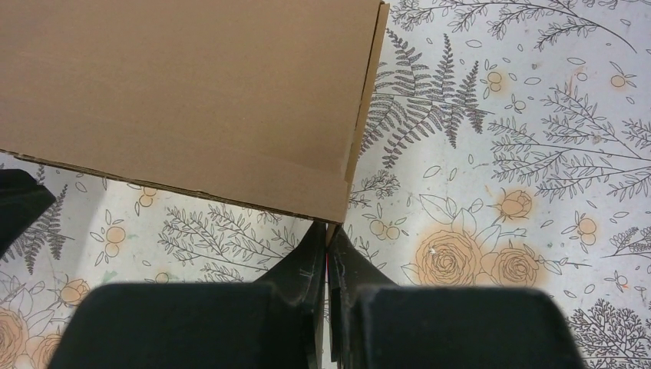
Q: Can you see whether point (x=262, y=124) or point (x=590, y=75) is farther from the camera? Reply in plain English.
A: Point (x=590, y=75) is the farther one.
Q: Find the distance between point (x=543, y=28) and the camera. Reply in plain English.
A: Roughly 220 millimeters.
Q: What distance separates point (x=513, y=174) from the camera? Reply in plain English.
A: Estimated at 209 millimeters.
